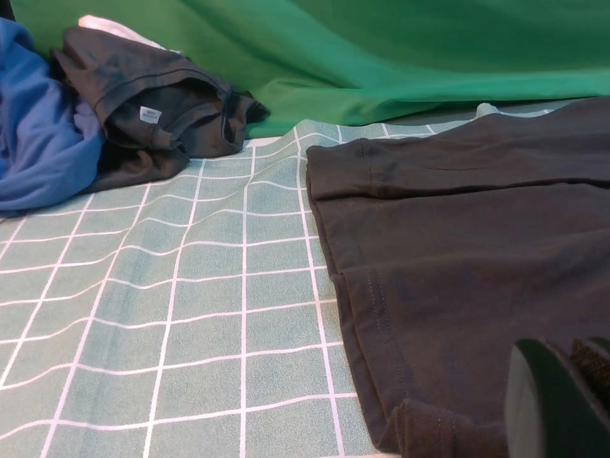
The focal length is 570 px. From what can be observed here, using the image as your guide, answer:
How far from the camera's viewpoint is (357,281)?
0.384m

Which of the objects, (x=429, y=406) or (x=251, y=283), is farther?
(x=251, y=283)

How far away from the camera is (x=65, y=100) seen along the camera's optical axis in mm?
536

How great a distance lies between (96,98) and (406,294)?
12.93 inches

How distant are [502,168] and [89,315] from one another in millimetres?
349

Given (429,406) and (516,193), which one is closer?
(429,406)

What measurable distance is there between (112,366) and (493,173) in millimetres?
336

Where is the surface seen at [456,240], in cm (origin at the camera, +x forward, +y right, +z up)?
(40.8, 10.9, -0.8)

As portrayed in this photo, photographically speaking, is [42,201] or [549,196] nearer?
[549,196]

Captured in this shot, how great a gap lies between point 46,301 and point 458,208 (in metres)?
0.301

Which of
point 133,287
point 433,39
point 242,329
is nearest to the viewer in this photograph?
point 242,329

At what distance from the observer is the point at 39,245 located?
46.1 centimetres

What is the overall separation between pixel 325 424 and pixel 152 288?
170mm

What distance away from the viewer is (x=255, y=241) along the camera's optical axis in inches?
17.37

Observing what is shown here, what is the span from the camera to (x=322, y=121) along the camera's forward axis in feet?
2.002

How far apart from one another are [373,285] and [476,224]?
0.099 m

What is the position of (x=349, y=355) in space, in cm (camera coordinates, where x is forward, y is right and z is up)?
(33.1, 2.6, -7.3)

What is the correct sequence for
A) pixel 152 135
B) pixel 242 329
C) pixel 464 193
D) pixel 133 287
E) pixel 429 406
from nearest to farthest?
pixel 429 406 < pixel 242 329 < pixel 133 287 < pixel 464 193 < pixel 152 135

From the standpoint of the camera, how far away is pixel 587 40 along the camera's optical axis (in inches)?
24.37

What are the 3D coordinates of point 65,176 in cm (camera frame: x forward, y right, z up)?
(50.0, -20.2, 4.4)

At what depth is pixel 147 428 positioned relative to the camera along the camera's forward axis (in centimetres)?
30.2

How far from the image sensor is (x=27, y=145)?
50.5 centimetres

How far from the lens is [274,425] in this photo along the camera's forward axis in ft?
0.971
